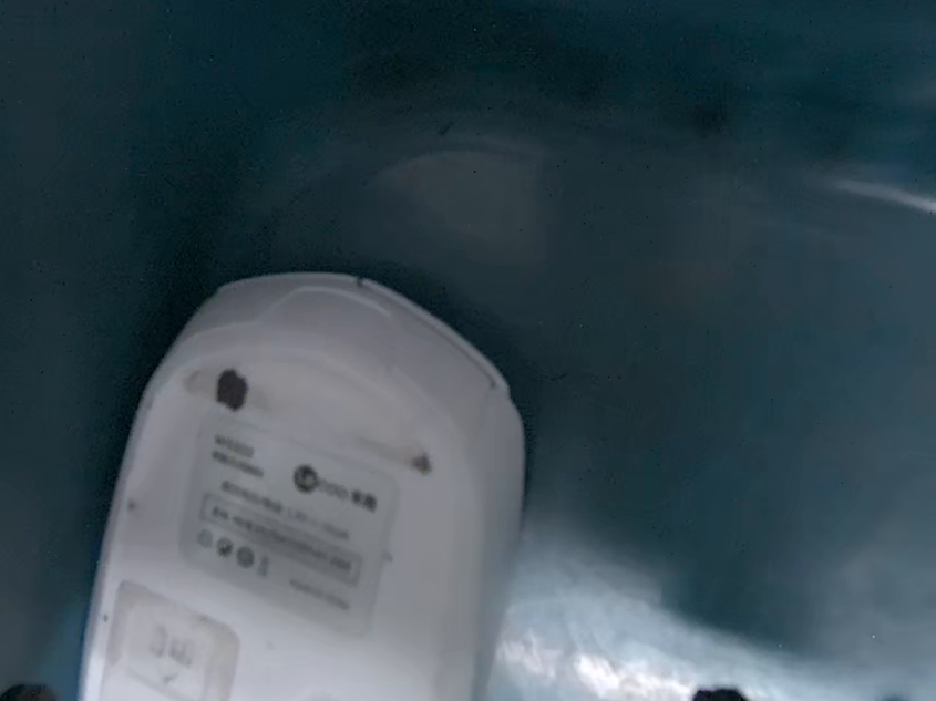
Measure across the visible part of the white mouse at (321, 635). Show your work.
True span: about 5.1 cm
Edge pixels: (94, 590), (490, 669)
Apparent span = sqrt((490 - 94)^2 + (669 - 590)^2) = 404 px
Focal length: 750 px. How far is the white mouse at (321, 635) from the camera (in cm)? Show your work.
Depth = focal length * true span / apparent span = 750 * 5.1 / 404 = 9.5 cm
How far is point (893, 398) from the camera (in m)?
0.091
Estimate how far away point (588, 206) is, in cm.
9.8
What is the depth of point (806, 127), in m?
0.088
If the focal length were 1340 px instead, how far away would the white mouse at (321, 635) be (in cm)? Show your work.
Depth = focal length * true span / apparent span = 1340 * 5.1 / 404 = 16.9 cm
